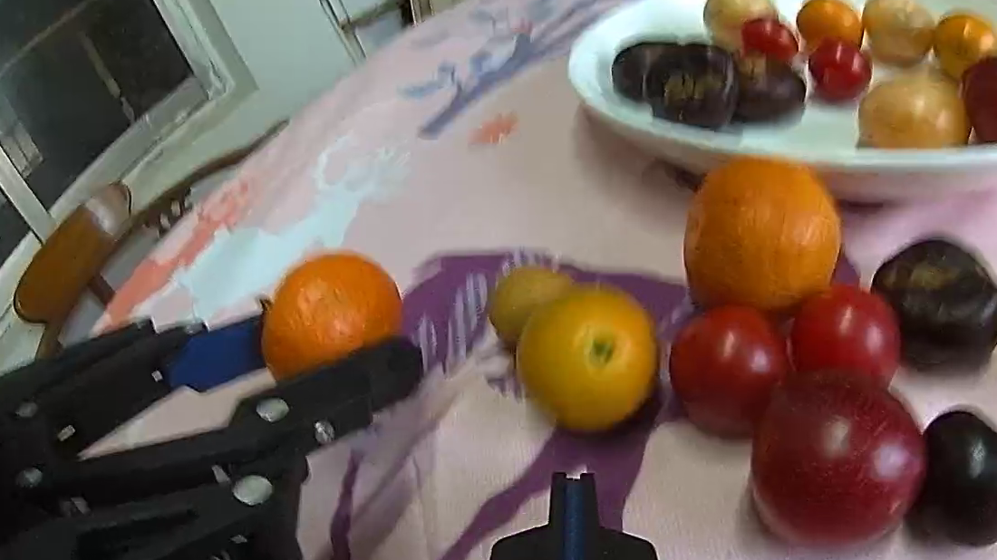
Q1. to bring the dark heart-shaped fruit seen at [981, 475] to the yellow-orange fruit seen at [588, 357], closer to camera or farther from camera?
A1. farther

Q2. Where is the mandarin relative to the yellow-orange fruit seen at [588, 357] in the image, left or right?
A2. left

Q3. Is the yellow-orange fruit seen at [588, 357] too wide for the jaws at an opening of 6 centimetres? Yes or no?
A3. no

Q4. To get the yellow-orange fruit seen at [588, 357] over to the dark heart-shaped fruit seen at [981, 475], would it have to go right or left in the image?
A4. right

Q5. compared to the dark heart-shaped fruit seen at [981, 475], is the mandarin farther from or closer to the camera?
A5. farther

